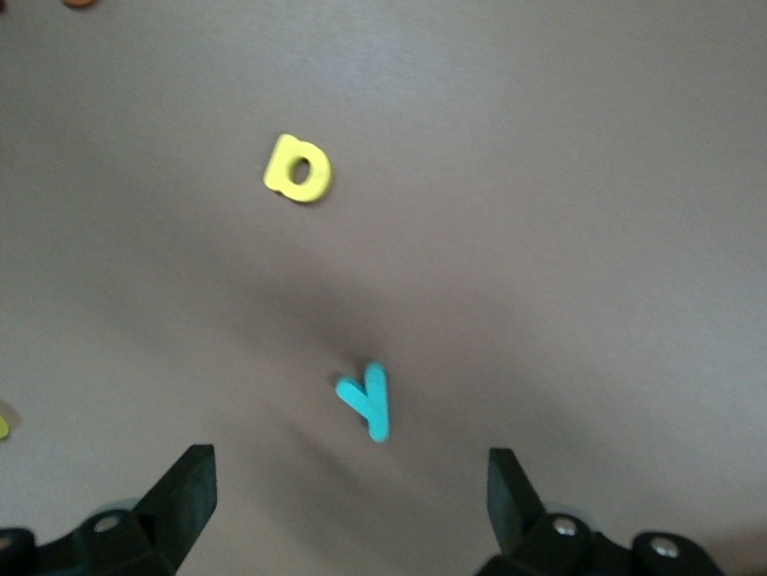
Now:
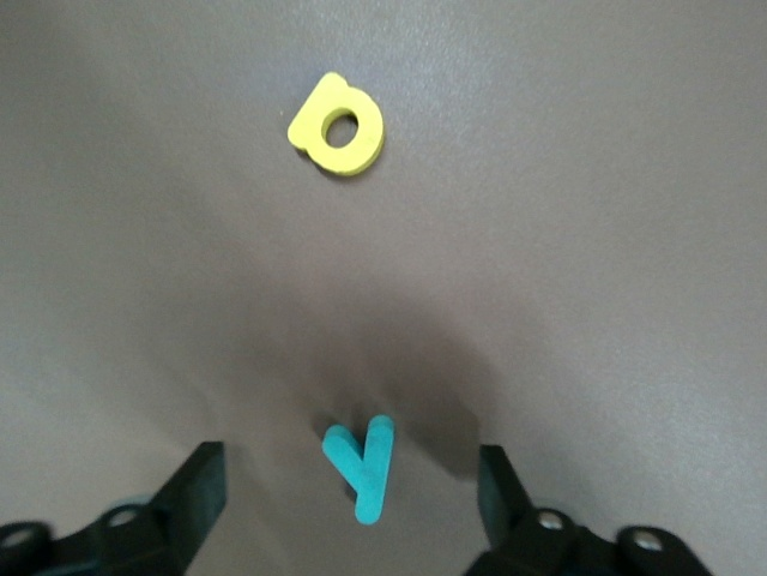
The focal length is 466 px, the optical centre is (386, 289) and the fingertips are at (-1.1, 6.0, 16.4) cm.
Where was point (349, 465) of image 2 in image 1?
[358, 401]
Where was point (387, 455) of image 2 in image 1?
[383, 390]
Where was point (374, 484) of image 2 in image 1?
[378, 412]
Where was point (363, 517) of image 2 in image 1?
[376, 437]
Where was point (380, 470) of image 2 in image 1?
[381, 402]
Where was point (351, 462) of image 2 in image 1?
[359, 399]
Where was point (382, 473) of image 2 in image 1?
[383, 404]
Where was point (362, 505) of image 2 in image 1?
[373, 428]
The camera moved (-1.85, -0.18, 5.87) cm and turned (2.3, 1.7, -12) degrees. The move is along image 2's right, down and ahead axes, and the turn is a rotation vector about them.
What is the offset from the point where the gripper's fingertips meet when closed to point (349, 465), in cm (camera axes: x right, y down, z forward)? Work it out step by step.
Same point in image 1: (358, 401)
Lens distortion: small
Corrected for the turn = (358, 401) rotated by (-2.3, -1.7, 12) degrees = (319, 411)
Disparity in y = 411 - 465 = -54 px
Pixels from centre = 411 - 289 = 122 px
Depth = (focal length * move down - pixels from centre * move ahead) / disparity = (466 * (-0.18) - 122 * 5.87) / (-54) = (-83.88 - 716.14) / (-54) = -800.02 / (-54) = 14.8 cm
Right of the camera = (x - centre x) * depth / focal length = (349 - 386) * 14.8 / 466 = -1.2 cm
Down from the camera = (y - centre y) * depth / focal length = (465 - 289) * 14.8 / 466 = 5.6 cm
Offset = (right, down, depth) - fingertips = (-1.2, 5.6, 14.8) - (-1.1, 6.0, 16.4) = (-0.1, -0.4, -1.6) cm
Between the fingers? yes
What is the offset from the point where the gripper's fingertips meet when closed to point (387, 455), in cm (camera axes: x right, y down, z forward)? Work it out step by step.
Same point in image 1: (383, 390)
Lens distortion: small
Corrected for the turn = (383, 390) rotated by (-2.3, -1.7, 12) degrees = (346, 405)
Disparity in y = 405 - 455 = -50 px
Pixels from centre = 405 - 289 = 116 px
Depth = (focal length * move down - pixels from centre * move ahead) / disparity = (466 * (-0.18) - 116 * 5.87) / (-50) = (-83.88 - 680.92) / (-50) = -764.8 / (-50) = 15.3 cm
Right of the camera = (x - centre x) * depth / focal length = (387 - 386) * 15.3 / 466 = 0.0 cm
Down from the camera = (y - centre y) * depth / focal length = (455 - 289) * 15.3 / 466 = 5.5 cm
Offset = (right, down, depth) - fingertips = (0.0, 5.5, 15.3) - (-1.1, 6.0, 16.4) = (1.1, -0.5, -1.1) cm
Between the fingers? yes
